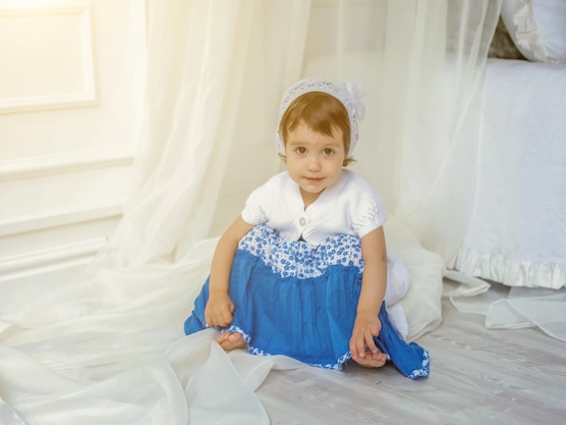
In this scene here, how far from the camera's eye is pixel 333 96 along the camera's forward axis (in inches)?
68.7

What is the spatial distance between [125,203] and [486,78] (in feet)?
3.14

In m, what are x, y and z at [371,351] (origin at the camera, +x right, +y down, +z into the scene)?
(0.17, 0.26, 1.64)

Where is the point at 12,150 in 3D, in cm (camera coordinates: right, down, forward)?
(-63, -14, 203)

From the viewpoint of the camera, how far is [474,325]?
6.32 ft

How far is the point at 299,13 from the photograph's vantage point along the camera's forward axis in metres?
2.17

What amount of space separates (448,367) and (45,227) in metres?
1.00

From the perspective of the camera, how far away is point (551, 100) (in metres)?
2.05

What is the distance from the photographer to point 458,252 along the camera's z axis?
2223 mm

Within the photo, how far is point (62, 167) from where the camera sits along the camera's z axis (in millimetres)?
2092

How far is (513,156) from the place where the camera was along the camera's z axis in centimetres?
212

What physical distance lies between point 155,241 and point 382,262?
24.1 inches

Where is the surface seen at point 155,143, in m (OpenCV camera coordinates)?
(-0.31, -0.17, 2.10)

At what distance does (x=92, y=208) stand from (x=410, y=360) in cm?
91

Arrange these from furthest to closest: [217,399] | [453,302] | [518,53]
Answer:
[518,53] > [453,302] > [217,399]

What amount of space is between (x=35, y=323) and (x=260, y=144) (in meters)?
0.76

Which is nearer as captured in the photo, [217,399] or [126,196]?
[217,399]

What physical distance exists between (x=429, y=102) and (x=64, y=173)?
3.08ft

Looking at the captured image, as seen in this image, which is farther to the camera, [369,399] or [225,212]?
[225,212]

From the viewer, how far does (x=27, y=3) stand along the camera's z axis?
1977mm

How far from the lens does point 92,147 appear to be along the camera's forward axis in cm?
216

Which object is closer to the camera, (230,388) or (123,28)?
(230,388)

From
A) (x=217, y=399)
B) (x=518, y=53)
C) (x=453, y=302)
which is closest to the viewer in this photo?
(x=217, y=399)
